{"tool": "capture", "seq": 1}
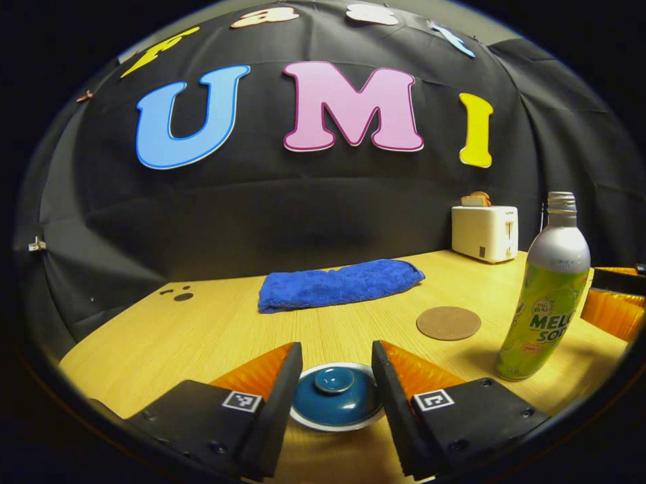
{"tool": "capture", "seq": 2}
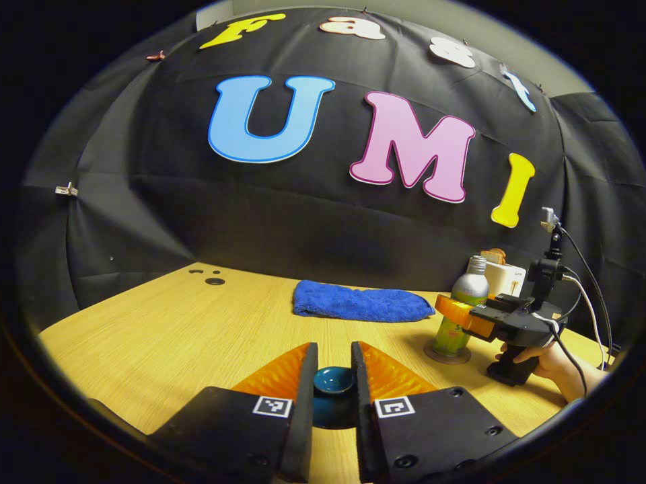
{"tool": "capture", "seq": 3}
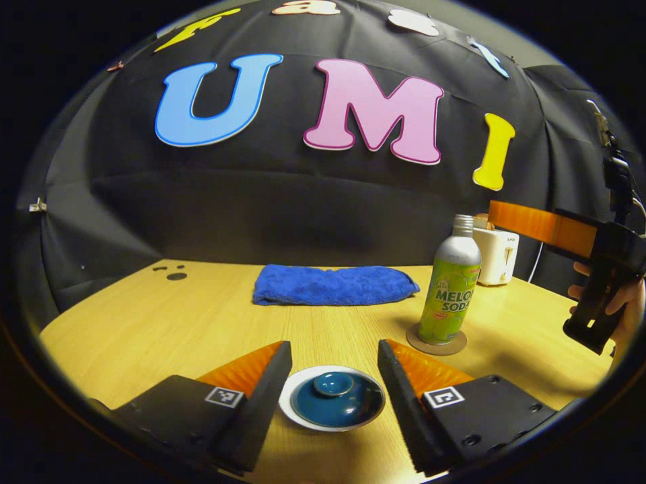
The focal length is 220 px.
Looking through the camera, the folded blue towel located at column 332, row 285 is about 42.9 cm away.
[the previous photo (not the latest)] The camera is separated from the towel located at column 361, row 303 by 47.5 cm.
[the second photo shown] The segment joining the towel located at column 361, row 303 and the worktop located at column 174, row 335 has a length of 39.6 cm.
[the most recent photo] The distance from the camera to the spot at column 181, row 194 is 45.9 cm.
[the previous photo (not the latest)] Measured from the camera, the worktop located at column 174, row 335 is 24.8 cm away.
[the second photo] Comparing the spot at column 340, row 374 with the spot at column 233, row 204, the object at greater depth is the spot at column 233, row 204.
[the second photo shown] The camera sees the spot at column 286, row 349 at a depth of 29.6 cm.
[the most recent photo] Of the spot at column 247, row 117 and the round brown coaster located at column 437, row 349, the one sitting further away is the spot at column 247, row 117.
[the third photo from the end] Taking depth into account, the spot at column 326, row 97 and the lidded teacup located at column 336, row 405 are 61.2 cm apart.
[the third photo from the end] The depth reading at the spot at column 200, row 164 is 42.9 cm.
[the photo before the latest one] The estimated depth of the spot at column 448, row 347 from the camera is 28.1 cm.
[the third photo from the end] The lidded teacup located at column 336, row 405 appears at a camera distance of 9.0 cm.
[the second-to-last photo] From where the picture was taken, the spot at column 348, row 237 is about 59.6 cm away.
